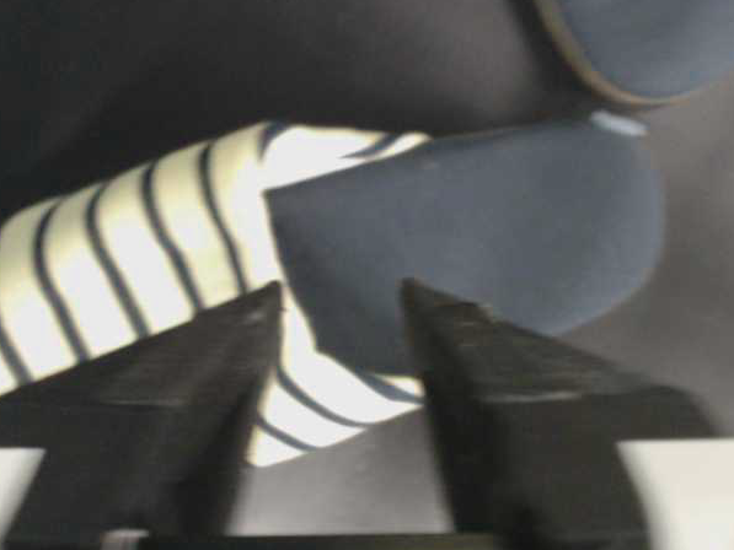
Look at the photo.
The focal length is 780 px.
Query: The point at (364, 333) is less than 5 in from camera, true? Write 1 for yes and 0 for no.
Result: 0
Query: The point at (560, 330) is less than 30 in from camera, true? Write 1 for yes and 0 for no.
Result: 1
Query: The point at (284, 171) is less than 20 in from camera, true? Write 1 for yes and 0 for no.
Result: 1
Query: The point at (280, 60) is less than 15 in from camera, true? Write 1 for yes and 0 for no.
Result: 1
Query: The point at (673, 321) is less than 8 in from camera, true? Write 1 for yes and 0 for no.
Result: 0
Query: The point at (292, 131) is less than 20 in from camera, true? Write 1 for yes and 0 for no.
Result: 1
